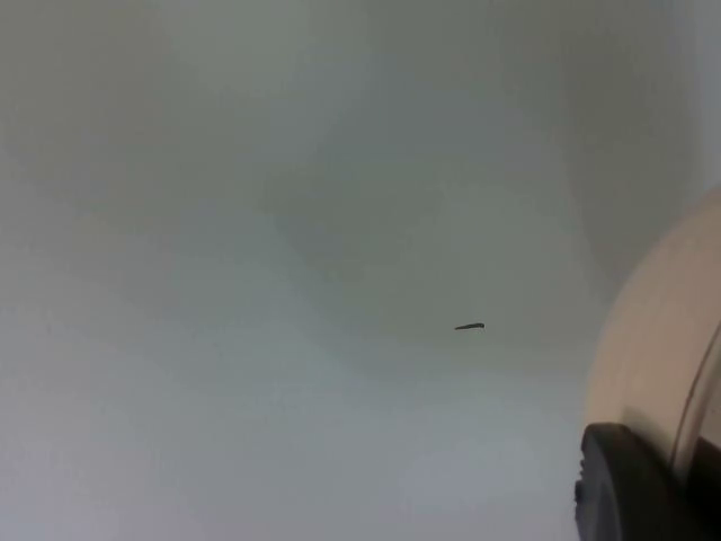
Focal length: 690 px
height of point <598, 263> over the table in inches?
Approx. 0.0 inches.
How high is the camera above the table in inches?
Approx. 9.1 inches.
